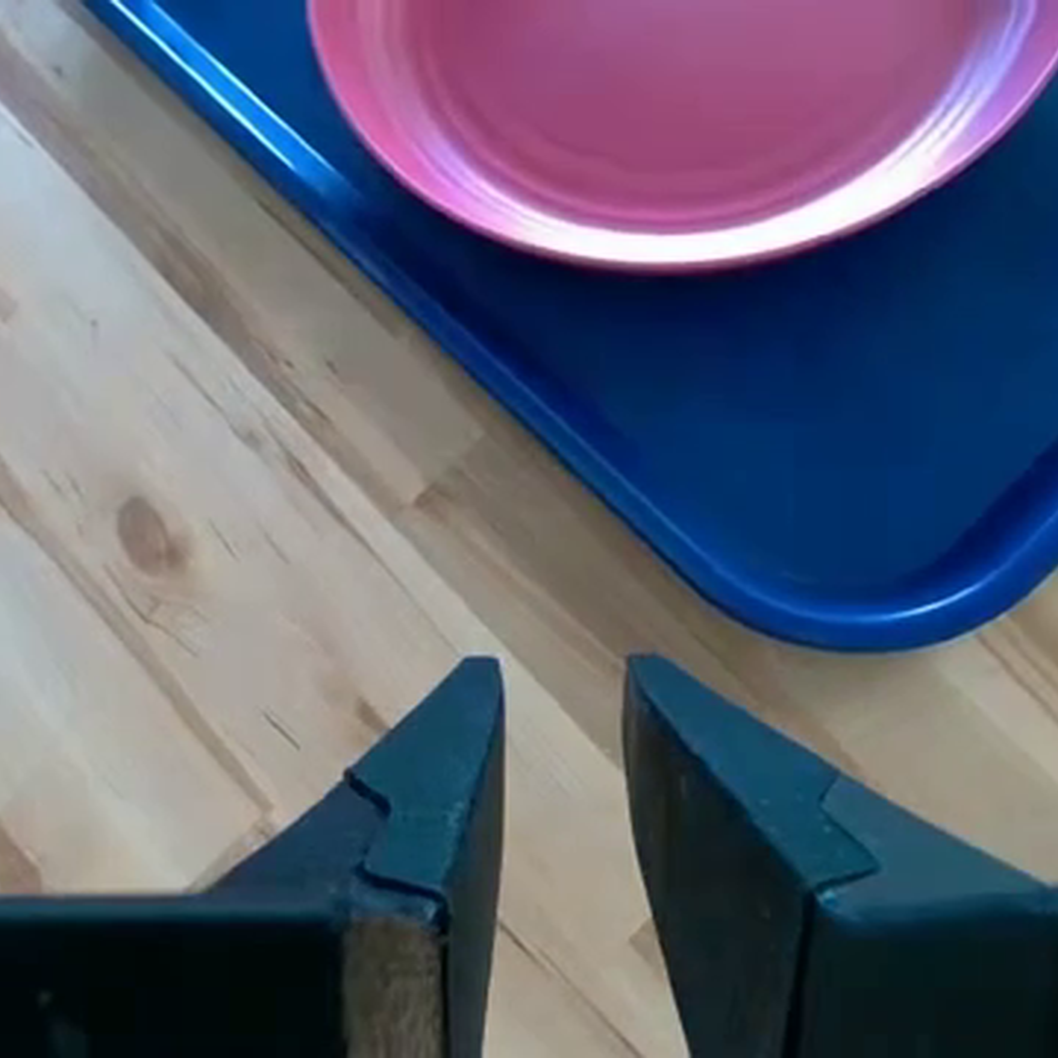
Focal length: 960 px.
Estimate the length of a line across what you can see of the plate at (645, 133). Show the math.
True span ~ 19.0 cm
Opposite edges: (360, 135), (997, 135)
Span in pixels = 997 - 360 = 637 px
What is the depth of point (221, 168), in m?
0.359
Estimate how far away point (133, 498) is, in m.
0.336
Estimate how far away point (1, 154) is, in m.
0.379
